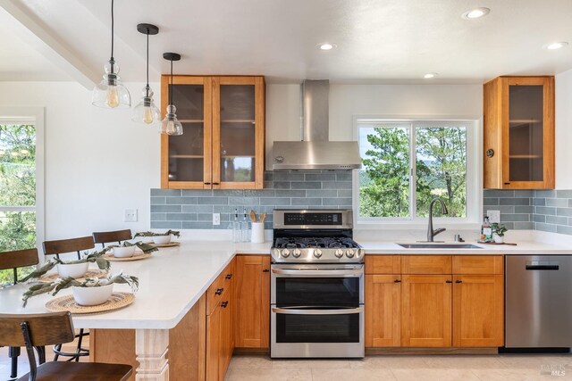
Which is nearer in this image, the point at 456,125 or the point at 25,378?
the point at 25,378

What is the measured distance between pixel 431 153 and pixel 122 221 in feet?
10.0

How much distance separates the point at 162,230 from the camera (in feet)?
11.5

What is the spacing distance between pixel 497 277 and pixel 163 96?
3148 millimetres

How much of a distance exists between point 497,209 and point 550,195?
1.41 feet

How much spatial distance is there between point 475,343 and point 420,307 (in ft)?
1.68

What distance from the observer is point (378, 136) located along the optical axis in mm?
3629

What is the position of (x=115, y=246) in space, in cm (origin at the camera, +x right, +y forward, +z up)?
(-114, 249, -38)

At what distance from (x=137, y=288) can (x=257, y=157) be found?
1795 mm

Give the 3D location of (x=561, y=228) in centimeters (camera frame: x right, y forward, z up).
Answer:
(236, 317, -33)

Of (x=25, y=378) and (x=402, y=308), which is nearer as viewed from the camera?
(x=25, y=378)

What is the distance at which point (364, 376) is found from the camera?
266 cm

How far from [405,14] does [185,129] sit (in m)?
2.00

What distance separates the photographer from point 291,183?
11.6 feet

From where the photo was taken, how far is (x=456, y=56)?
2787 millimetres

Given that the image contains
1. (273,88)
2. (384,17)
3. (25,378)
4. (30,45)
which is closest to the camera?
(25,378)

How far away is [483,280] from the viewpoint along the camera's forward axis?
9.66 feet

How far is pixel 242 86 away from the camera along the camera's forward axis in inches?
128

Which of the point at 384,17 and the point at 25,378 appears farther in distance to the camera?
the point at 384,17

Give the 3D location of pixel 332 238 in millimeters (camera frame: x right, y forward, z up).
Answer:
(418, 3367, -438)

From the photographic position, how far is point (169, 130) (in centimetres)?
236

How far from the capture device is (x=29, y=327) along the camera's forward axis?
116 centimetres

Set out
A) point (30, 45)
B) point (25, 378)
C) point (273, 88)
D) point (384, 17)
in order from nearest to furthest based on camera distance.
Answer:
point (25, 378)
point (384, 17)
point (30, 45)
point (273, 88)
